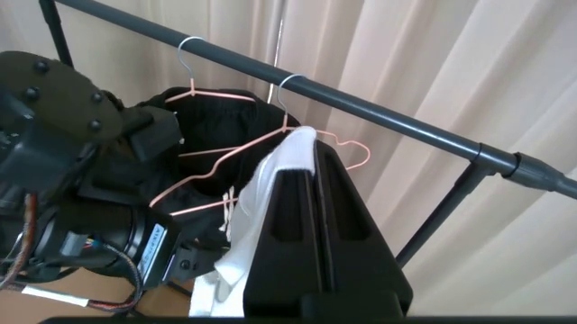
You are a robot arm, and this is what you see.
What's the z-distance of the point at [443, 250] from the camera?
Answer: 100.0 cm.
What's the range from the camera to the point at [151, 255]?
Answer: 23.0 cm.
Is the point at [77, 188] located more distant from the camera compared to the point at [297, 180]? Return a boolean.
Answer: True
